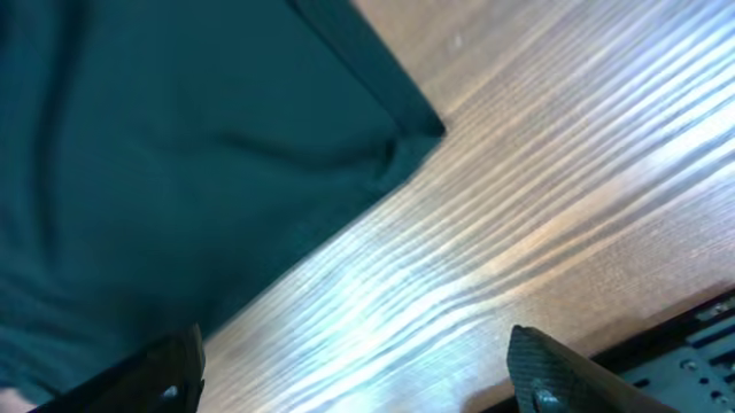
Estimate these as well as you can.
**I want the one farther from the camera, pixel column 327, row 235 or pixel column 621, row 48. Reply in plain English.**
I'd go with pixel column 327, row 235.

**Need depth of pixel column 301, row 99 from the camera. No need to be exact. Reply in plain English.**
Pixel column 301, row 99 sits about 26 cm away.

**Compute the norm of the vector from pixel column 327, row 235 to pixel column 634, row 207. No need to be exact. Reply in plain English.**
About 22 cm, straight-line.

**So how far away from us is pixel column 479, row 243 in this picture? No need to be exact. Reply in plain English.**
27 cm or so.

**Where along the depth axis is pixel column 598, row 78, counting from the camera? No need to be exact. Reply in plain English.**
22 cm or so.

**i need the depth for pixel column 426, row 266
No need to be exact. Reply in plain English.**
Pixel column 426, row 266 sits about 29 cm away.

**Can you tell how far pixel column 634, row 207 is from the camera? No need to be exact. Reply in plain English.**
Looks like 25 cm.

